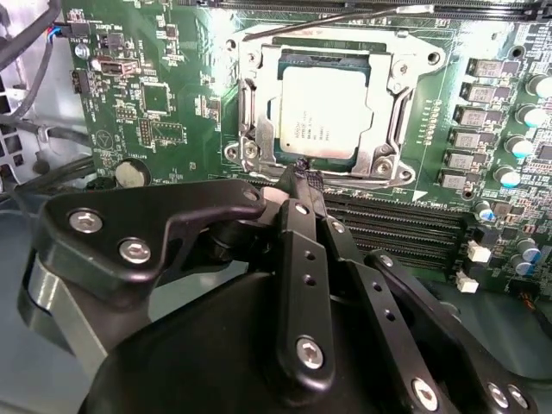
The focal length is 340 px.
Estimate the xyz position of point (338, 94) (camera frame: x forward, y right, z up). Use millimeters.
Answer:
(159, 30, 52)

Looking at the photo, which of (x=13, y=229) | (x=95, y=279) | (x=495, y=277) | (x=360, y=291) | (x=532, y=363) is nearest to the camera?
(x=95, y=279)

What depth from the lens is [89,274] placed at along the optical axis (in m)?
0.066

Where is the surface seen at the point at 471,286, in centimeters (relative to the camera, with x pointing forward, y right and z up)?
(17.5, 10.2, -4.2)

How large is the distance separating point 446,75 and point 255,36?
0.089 metres

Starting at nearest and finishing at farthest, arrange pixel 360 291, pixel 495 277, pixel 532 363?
pixel 360 291, pixel 532 363, pixel 495 277

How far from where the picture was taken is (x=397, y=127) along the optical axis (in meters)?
0.163

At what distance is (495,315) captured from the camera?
0.179 m

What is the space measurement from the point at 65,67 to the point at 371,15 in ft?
0.601

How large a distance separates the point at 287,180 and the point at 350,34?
2.80 inches

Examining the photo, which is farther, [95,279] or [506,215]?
[506,215]

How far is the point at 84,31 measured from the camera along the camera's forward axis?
0.181 m

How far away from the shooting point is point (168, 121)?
0.637 feet

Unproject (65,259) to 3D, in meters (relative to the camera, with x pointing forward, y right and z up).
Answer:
(0.065, -0.041, -0.010)

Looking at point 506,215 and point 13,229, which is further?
point 13,229

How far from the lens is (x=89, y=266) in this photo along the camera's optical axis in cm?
6.5

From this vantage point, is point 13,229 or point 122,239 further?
point 13,229

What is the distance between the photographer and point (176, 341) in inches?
2.44

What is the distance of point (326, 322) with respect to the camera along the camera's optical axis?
0.072 metres

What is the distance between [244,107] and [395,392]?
144 mm

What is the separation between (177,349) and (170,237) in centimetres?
3.1

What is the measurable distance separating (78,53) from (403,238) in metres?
0.207

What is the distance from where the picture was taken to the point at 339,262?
105mm
